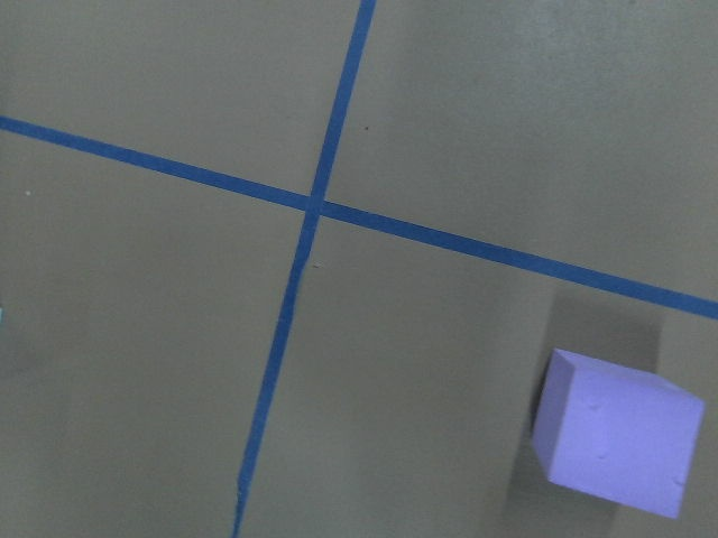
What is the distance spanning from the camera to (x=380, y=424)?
0.34 m

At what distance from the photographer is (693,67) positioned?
11.83 inches

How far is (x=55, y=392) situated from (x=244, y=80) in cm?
26.4

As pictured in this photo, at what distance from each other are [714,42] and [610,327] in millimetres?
177

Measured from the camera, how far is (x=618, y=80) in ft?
1.01

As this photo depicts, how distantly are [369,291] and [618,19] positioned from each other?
22.3 cm

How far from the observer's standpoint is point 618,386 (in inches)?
10.05

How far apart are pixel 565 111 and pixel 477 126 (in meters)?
0.05

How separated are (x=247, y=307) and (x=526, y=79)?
23.1 centimetres

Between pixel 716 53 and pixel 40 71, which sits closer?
pixel 716 53

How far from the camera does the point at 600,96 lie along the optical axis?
1.016 feet

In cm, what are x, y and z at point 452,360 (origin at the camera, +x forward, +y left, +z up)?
(32.7, -5.9, -5.9)

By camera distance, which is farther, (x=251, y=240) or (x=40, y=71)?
(x=40, y=71)

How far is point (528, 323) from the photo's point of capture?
319 millimetres

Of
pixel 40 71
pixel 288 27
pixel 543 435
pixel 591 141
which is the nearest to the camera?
pixel 543 435

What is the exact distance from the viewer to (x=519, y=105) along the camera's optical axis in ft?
1.04

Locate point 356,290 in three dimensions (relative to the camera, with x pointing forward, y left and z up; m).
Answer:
(0.338, 0.002, -0.016)

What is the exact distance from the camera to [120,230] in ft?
1.20

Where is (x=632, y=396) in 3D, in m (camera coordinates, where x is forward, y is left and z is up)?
(0.254, -0.134, -0.064)

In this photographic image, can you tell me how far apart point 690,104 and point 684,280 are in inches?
4.06

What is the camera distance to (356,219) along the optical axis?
0.34 m

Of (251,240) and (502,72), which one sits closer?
(502,72)

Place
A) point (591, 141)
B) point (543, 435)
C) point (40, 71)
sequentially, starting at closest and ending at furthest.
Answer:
point (543, 435)
point (591, 141)
point (40, 71)
